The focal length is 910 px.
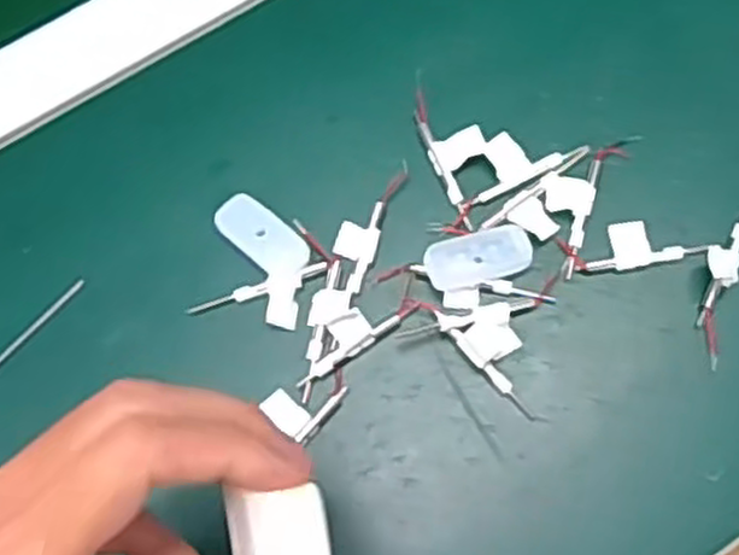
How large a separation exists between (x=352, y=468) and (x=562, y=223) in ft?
0.425

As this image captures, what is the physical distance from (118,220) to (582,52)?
21.1cm

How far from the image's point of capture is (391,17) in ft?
1.322

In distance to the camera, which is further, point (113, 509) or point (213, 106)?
point (213, 106)

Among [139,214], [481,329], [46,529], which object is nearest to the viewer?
[46,529]

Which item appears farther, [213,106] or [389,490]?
[213,106]

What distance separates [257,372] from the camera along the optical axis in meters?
0.355

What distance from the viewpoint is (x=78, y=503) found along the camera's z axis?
0.200 m

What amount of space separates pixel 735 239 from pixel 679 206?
26mm

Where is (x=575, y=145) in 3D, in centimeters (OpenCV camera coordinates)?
(8.7, -5.6, 38.0)

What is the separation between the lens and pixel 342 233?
0.371 m

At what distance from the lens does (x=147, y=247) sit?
37.7 centimetres

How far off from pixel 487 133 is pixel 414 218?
0.048 meters

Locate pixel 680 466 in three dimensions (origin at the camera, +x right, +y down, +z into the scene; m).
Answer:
(0.120, 0.073, 0.346)

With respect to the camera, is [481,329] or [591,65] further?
[591,65]

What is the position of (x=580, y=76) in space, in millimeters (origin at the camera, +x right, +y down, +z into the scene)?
(91, -87, 391)

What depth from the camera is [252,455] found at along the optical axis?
0.737 ft

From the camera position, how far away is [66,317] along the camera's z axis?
0.376 m

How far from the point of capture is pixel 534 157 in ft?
1.238

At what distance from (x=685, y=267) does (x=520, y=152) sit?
3.23 inches

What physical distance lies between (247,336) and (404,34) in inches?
5.88

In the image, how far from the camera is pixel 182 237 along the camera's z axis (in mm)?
374

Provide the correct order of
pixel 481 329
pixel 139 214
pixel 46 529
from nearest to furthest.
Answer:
1. pixel 46 529
2. pixel 481 329
3. pixel 139 214
